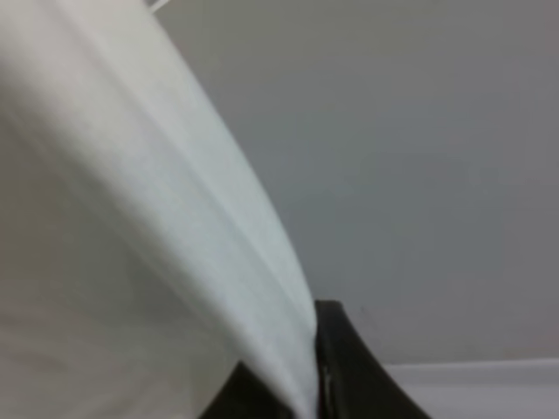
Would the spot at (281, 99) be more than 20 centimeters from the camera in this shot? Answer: Yes.
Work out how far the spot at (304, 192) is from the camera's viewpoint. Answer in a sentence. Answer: I'd estimate 48.5 centimeters.
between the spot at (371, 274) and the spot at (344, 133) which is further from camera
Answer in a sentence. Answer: The spot at (371, 274) is deeper.
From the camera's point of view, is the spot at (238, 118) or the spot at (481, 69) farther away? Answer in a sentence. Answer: The spot at (238, 118), it's more distant.
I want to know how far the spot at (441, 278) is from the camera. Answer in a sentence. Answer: The depth is 47.2 centimeters.
